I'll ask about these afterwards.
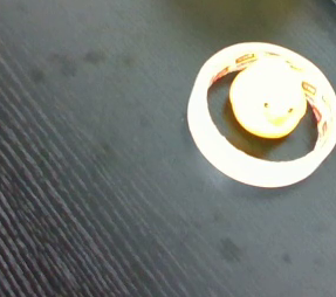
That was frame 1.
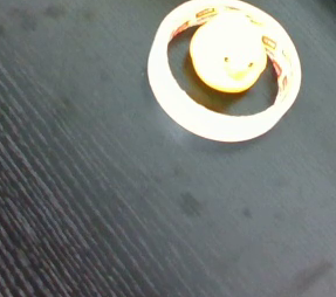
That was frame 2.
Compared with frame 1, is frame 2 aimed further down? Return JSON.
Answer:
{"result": "yes"}
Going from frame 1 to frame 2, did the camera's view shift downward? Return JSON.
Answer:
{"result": "yes"}
